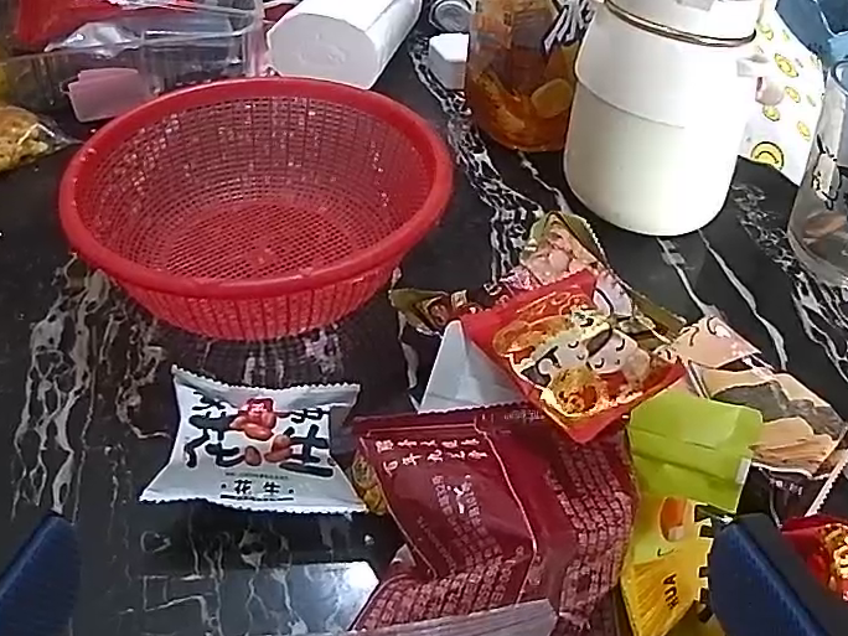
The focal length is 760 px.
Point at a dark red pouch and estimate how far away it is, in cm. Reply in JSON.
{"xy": [497, 512], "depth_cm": 21.9}
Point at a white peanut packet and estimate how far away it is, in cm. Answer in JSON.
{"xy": [256, 435], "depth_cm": 25.1}
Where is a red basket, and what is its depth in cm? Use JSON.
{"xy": [256, 200], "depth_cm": 41.2}
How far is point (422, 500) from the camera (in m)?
0.230
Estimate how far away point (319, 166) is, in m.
0.414
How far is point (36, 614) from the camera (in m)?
0.088
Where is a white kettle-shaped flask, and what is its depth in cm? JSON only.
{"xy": [662, 76], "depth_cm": 33.6}
